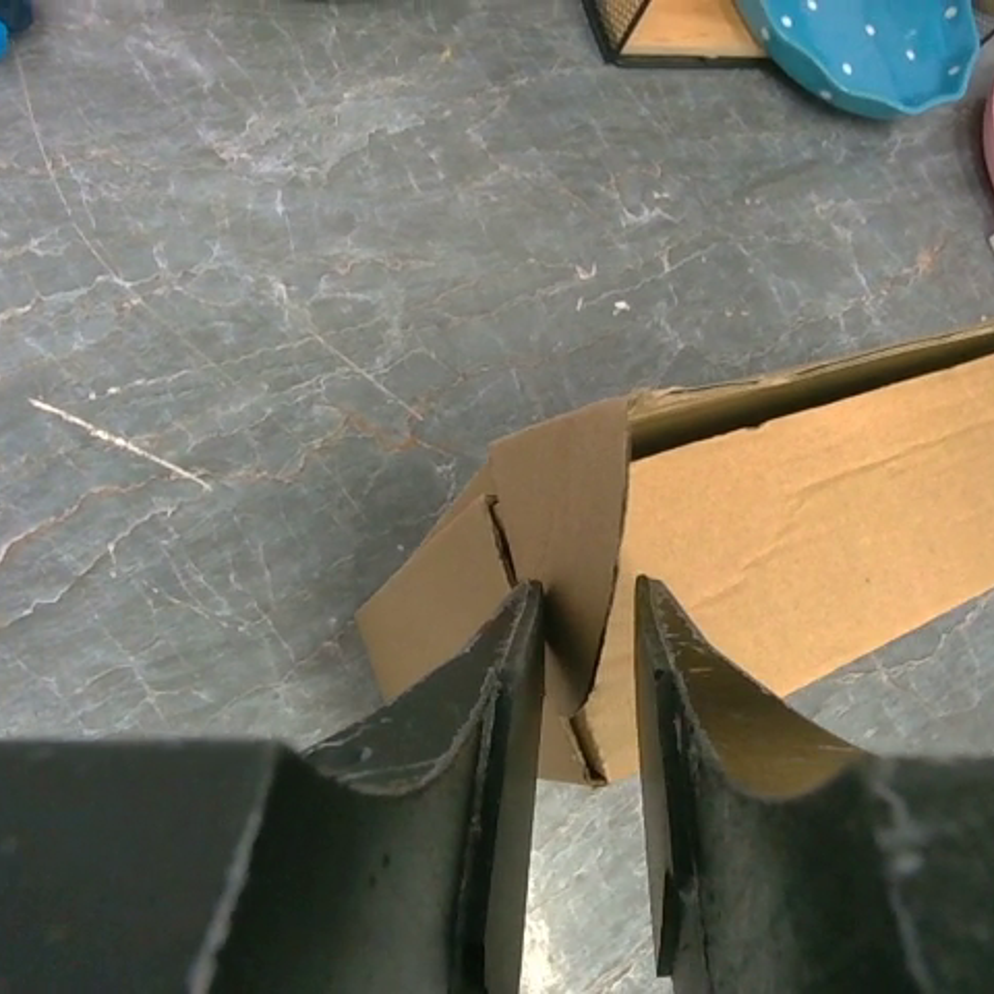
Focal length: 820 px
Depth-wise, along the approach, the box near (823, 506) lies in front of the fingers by 4.3 cm.
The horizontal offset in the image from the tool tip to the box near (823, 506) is 5.6 cm to the right.
